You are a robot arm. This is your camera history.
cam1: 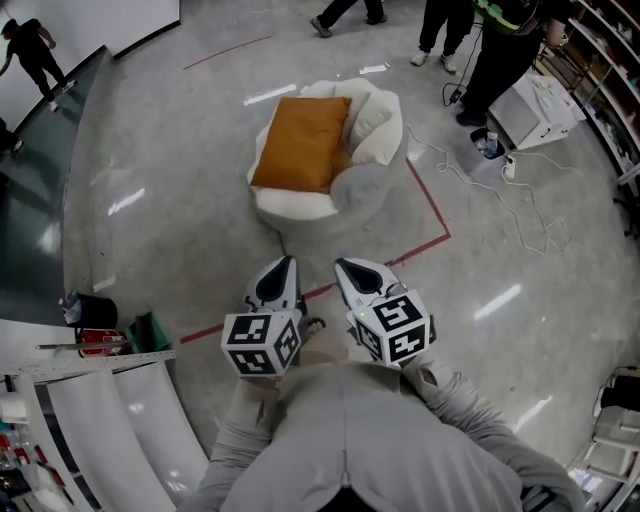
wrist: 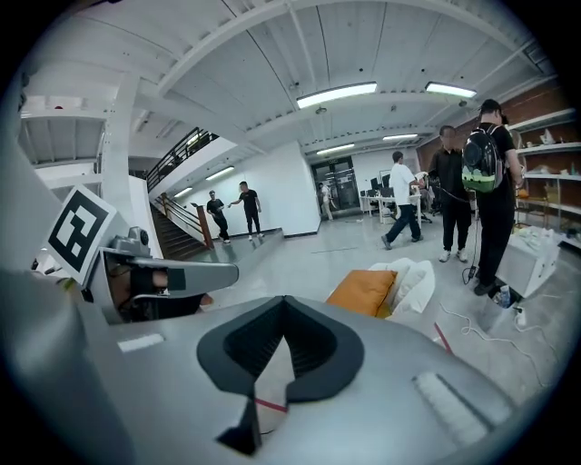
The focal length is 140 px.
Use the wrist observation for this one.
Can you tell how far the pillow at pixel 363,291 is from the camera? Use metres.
0.77 m.
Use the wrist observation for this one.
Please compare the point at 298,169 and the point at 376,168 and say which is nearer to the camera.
Closer: the point at 298,169
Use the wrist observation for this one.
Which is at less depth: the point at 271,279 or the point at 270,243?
Should be the point at 271,279.
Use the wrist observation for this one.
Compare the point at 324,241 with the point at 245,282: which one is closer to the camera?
The point at 245,282 is nearer.
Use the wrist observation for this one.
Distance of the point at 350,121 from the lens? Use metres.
That's 2.86 m.
